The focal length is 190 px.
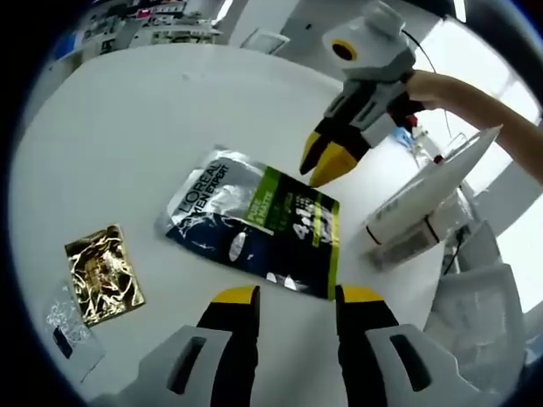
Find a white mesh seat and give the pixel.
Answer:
(483, 306)

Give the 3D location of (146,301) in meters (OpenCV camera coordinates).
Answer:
(-0.087, 0.064, 0.090)

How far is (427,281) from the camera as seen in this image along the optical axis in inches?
7.73

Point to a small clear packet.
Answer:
(68, 320)

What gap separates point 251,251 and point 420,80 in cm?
22.3

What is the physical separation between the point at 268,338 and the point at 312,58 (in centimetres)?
295.2

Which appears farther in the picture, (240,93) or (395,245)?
(240,93)

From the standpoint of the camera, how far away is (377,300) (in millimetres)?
79

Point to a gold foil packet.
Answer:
[103, 273]

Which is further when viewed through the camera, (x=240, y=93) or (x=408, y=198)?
(x=240, y=93)

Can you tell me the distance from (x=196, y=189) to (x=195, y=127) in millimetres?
100

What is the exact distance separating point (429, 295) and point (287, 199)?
271 millimetres

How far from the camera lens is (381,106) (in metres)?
0.122

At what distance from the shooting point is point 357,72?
0.138 metres

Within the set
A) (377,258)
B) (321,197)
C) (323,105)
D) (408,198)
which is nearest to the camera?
(408,198)

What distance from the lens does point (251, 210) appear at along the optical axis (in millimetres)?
164

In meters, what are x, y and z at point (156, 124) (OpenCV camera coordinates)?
(-0.147, -0.099, 0.185)

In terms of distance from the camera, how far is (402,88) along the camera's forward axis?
0.363ft

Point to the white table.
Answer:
(125, 123)

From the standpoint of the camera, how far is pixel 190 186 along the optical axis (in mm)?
156

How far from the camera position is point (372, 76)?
127 millimetres
